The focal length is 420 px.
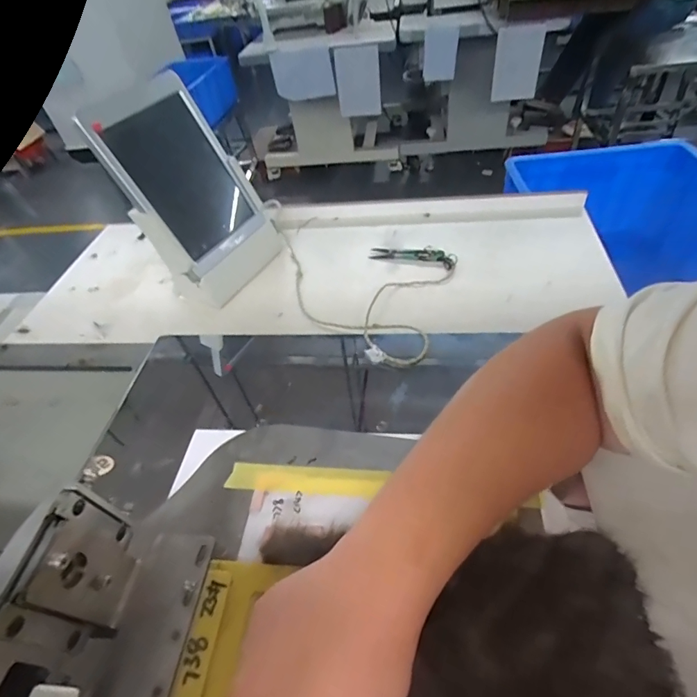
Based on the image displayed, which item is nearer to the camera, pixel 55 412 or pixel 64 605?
pixel 64 605

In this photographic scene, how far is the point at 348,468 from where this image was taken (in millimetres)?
379

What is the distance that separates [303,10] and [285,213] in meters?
2.225

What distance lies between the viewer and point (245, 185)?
59.9 centimetres

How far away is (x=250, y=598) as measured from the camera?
1.003 feet

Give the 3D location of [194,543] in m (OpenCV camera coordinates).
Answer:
(-0.120, 0.152, 0.331)

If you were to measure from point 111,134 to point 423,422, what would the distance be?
0.459m

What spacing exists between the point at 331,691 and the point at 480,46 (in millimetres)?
2425

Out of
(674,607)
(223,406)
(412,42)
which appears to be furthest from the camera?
(412,42)

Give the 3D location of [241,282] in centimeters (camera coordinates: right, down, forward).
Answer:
(-15.0, -9.3, 59.9)

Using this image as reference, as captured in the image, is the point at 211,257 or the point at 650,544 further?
the point at 211,257

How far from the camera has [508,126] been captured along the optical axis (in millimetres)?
2445

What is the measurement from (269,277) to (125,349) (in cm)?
21.1

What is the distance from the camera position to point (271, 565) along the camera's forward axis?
31.8 cm

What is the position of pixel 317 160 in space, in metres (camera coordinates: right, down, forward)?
(-0.189, -1.191, 2.669)

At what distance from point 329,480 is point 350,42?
222.3 cm

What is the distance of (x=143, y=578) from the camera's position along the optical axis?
0.320m

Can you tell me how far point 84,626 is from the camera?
0.278 m

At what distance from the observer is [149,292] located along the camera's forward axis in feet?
2.060

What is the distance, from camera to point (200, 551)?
32.5 centimetres

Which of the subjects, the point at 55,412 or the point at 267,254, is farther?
the point at 267,254

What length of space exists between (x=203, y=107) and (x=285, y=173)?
67.4 cm

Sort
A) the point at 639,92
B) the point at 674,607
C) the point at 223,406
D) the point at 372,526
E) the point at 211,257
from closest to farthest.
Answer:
the point at 372,526
the point at 674,607
the point at 223,406
the point at 211,257
the point at 639,92
